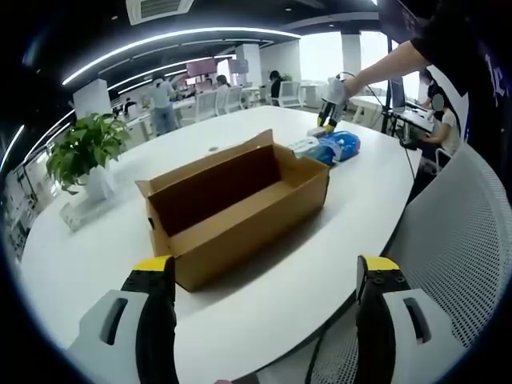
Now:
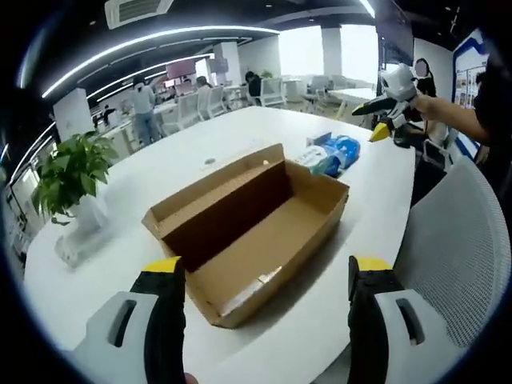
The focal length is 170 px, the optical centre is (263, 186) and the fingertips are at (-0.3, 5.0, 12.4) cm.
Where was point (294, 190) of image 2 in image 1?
[282, 174]
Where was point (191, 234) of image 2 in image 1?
[179, 202]
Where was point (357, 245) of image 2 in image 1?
[340, 228]
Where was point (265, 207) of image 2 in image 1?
[251, 186]
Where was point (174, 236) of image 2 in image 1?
[161, 199]
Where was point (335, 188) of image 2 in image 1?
[314, 168]
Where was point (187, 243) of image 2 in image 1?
[174, 210]
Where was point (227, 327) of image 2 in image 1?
[186, 289]
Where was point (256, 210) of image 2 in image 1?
[241, 188]
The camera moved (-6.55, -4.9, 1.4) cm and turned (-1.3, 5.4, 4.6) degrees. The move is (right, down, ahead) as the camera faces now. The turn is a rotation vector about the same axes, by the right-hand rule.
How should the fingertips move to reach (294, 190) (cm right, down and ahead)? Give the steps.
Match in image 1: (282, 174)
Lens distortion: small
With the camera's turn undone = (282, 174) rotated by (1.3, -5.4, -4.6) degrees = (265, 169)
Parallax in x = 265 - 294 = -29 px
Pixels from centre = 265 - 263 = 2 px
Depth = (focal length * move right - pixels from centre * move ahead) / parallax = (170 * (-6.55) - 2 * 1.4) / (-29) = (-1113.5 - 2.8) / (-29) = -1116.3 / (-29) = 38.5 cm
Right of the camera ~ 7.2 cm
Down from the camera ~ 1.1 cm
Offset = (right, down, depth) - fingertips = (7.2, 1.1, 38.5) - (-0.3, 5.0, 12.4) = (7.5, -3.9, 26.1) cm
Would closing now pinch that exact spot? no
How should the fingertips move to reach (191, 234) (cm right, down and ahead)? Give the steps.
Match in image 1: (179, 202)
Lens distortion: too large to triangulate
Estimated depth ~ 25.0 cm
Right of the camera ~ -11.6 cm
Down from the camera ~ 7.9 cm
Offset = (right, down, depth) - fingertips = (-11.6, 7.9, 25.0) - (-0.3, 5.0, 12.4) = (-11.3, 2.9, 12.6) cm
Would closing now pinch that exact spot? no
